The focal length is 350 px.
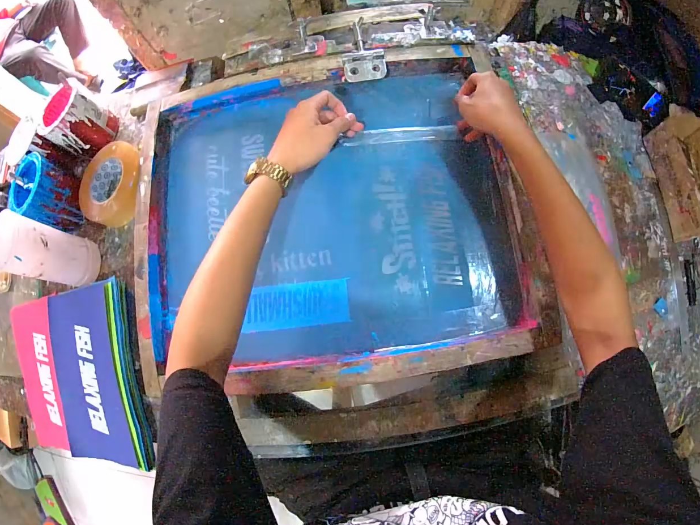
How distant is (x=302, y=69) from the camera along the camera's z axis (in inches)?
18.12

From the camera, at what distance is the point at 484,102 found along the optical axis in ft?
1.137

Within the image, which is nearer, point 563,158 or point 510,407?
point 510,407

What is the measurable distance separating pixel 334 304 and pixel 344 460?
219mm

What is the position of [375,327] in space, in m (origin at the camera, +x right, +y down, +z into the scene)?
(0.032, 0.082, 0.437)

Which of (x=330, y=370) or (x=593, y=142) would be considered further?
(x=593, y=142)

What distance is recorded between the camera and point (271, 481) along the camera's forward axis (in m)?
0.449

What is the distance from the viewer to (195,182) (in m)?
0.486

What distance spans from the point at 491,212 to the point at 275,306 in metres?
0.317

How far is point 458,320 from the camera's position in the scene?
43.1 centimetres

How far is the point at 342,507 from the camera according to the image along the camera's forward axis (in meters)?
0.418

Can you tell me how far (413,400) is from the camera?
431 mm

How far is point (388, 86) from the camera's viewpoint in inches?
18.47

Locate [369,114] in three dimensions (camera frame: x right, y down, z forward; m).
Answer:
(0.028, -0.219, 0.481)

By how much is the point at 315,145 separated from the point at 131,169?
308 mm

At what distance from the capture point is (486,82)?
0.361 m

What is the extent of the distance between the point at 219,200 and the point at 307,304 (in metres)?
0.202

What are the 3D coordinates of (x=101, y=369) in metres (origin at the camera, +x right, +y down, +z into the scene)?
(-0.384, 0.166, 0.418)

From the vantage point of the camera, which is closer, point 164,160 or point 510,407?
point 510,407

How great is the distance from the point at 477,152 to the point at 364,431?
41.5 cm

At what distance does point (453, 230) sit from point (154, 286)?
41.9 cm
